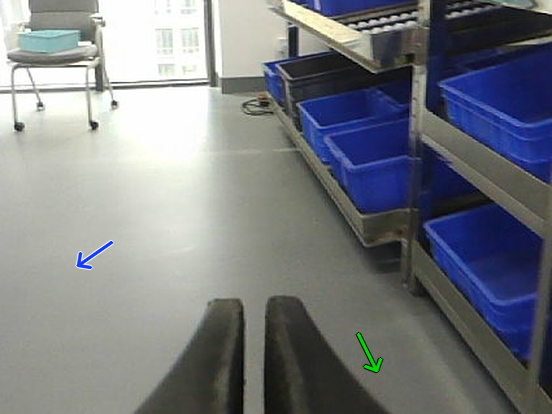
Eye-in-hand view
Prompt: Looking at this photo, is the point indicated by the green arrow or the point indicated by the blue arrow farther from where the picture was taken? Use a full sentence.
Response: Checking the point indicated by the green arrow against the point indicated by the blue arrow, the farther from the camera turns out to be the point indicated by the blue arrow.

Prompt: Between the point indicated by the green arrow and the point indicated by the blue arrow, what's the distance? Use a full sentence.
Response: A string stretched from the point indicated by the green arrow to the point indicated by the blue arrow would measure 1.11 m.

